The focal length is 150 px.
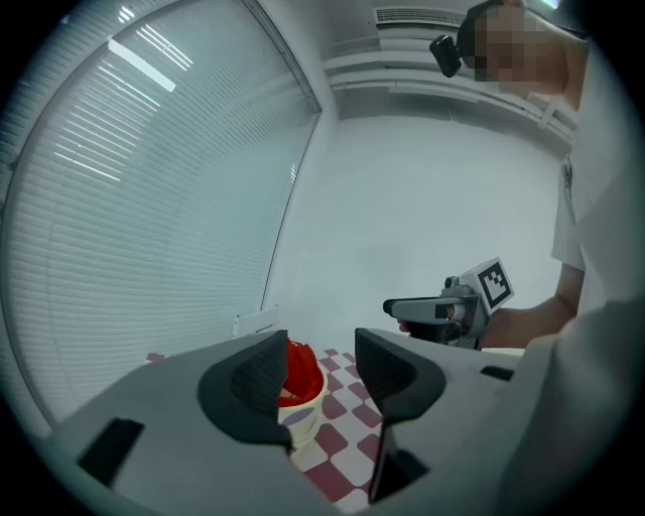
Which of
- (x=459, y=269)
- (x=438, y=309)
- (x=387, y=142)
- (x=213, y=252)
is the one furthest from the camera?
(x=387, y=142)

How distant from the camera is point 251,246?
69.6 cm

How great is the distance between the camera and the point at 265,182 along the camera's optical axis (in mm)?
690

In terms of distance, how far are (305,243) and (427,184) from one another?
2.982 feet

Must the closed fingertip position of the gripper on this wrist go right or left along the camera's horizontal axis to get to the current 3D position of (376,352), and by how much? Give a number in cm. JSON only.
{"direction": "right", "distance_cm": 2.0}

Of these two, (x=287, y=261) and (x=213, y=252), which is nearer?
(x=213, y=252)

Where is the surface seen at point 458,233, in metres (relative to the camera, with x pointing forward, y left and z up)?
(0.720, -0.794, 0.145)

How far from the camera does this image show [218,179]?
1.553 feet

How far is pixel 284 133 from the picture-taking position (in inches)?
27.65

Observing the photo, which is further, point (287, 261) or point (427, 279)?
point (287, 261)

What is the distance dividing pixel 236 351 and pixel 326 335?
38.30 inches

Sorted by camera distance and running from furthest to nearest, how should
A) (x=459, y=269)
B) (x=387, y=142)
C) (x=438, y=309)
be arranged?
(x=387, y=142) → (x=459, y=269) → (x=438, y=309)

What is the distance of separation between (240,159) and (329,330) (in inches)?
40.71

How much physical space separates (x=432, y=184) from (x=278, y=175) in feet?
3.13

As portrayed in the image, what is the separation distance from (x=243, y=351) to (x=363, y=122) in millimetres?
1658

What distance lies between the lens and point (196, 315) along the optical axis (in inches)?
18.61

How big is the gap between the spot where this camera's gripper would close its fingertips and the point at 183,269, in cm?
58.7

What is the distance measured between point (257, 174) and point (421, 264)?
98.2 cm

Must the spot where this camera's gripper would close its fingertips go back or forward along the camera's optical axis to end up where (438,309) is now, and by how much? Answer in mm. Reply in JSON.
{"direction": "forward", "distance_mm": 57}

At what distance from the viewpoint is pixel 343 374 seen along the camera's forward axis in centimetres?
50.8

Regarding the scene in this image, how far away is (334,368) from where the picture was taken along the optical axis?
54.1 cm

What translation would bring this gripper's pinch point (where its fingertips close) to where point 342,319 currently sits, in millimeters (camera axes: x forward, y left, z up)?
(789, -107, -333)

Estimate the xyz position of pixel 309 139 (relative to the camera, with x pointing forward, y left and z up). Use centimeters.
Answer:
(91.5, 9.6, 83.8)

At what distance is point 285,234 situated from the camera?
886 millimetres

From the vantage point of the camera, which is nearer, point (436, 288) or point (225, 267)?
point (225, 267)

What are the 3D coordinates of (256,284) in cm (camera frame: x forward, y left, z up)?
(76.7, 35.8, -14.4)

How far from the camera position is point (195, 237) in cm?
44.5
